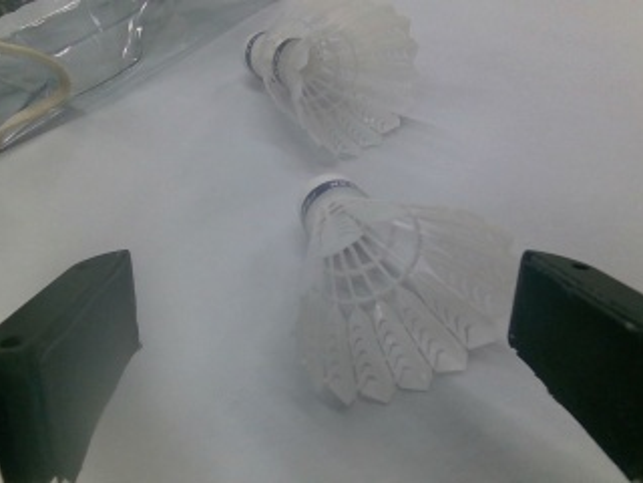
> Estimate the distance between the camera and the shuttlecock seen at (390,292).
Maybe 6.2 inches.
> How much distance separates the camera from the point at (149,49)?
Looks like 12.4 inches.
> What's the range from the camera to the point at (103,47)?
I'd say 13.0 inches.
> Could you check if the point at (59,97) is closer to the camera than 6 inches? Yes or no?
no
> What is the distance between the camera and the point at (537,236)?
Roughly 6.5 inches from the viewpoint.
